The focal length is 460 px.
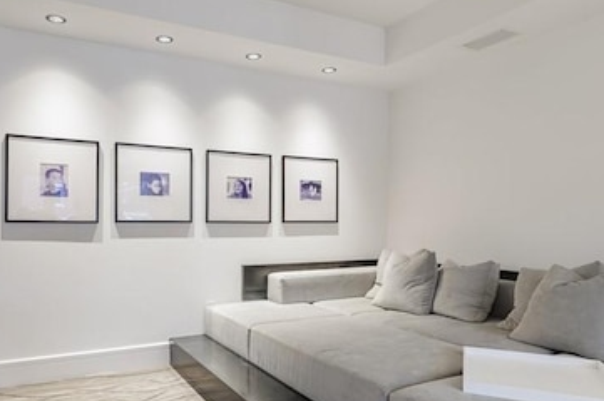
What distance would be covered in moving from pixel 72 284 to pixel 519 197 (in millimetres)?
3494

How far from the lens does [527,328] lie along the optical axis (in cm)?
271

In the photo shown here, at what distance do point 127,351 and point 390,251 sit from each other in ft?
8.04

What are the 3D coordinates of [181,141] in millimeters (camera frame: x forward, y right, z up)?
(3791, -1014, 486)

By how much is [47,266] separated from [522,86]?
3848 mm

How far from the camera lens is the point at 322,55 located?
391 centimetres

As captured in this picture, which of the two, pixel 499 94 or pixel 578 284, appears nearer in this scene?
pixel 578 284

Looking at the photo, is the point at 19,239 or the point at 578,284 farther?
the point at 19,239

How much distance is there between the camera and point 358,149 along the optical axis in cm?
485

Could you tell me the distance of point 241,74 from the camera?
13.6 ft

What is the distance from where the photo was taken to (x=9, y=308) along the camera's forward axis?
3.05m

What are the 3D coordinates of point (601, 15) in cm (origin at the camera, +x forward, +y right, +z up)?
(333, 195, 120)

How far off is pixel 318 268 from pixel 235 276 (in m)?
0.86

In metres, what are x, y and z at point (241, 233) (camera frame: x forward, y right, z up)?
(4.08, -0.55, -0.30)

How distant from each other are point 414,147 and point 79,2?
3215mm

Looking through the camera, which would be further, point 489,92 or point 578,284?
point 489,92

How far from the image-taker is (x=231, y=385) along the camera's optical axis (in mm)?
2580

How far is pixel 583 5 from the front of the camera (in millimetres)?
3199

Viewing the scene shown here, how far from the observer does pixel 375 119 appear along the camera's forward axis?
4986 millimetres

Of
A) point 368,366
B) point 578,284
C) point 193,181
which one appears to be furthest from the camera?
point 193,181

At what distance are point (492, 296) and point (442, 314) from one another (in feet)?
1.22

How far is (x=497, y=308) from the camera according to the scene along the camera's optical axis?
11.5ft

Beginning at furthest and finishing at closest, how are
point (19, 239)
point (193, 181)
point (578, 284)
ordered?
point (193, 181), point (19, 239), point (578, 284)
